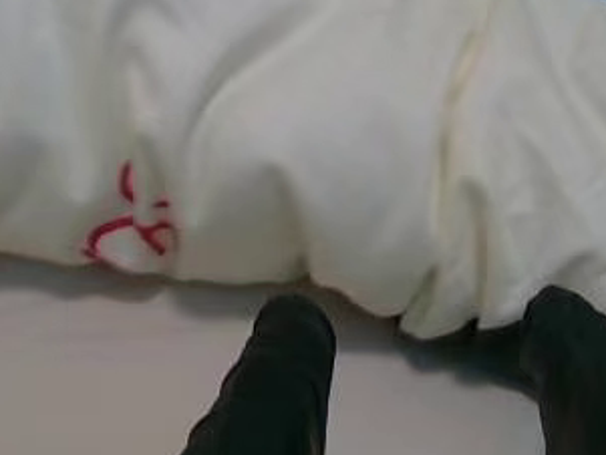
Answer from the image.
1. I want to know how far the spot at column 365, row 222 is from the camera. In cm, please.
roughly 27.0 cm
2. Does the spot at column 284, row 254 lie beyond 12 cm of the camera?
yes
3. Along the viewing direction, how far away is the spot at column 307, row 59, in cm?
roughly 28.7 cm
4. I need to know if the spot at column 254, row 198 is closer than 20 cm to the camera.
no
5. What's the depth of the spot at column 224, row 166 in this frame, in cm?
roughly 27.8 cm
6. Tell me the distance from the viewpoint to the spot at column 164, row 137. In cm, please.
roughly 28.3 cm
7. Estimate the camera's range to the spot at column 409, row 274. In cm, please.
roughly 27.7 cm
